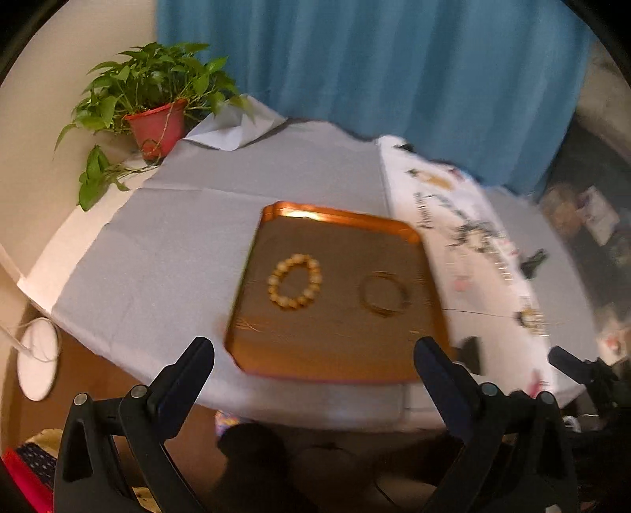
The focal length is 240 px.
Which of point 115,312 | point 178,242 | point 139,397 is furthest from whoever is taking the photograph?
point 178,242

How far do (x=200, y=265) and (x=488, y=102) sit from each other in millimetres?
755

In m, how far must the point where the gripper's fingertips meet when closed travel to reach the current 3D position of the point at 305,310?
0.140

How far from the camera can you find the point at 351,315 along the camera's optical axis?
27.3cm

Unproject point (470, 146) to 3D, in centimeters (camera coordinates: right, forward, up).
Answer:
(44.4, 51.9, 34.4)

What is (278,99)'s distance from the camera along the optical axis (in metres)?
0.521

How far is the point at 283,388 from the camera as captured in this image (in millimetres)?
213

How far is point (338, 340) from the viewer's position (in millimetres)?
252

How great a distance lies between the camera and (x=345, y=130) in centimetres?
61.0

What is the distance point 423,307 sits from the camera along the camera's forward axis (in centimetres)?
29.0

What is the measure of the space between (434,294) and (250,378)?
247 mm

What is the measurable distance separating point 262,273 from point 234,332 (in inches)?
3.32

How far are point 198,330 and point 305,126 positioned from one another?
0.613 meters

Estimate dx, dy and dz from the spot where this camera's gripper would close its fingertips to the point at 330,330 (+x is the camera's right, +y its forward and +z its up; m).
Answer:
(0.018, 0.127, -0.033)

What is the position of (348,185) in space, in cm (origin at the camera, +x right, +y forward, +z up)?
(6.7, 44.4, 15.8)

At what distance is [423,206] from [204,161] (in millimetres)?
470

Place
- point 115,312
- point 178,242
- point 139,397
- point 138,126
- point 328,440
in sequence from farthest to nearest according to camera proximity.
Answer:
point 328,440 > point 138,126 > point 178,242 > point 115,312 > point 139,397

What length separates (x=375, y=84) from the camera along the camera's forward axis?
0.462 meters

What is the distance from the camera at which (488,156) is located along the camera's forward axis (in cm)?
50.5

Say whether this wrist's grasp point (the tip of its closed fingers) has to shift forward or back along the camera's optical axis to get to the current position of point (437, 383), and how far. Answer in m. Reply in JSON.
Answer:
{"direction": "back", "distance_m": 0.049}

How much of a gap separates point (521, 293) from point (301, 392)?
0.425 m

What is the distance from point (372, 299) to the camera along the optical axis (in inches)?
11.41

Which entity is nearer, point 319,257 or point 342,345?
point 342,345

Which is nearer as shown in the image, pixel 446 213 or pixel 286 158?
pixel 446 213

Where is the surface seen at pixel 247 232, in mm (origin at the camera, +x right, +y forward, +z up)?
(-94, 334, 51)

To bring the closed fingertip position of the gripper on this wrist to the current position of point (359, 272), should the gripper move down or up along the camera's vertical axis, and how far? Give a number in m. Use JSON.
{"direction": "up", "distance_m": 0.029}

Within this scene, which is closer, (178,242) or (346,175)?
(178,242)
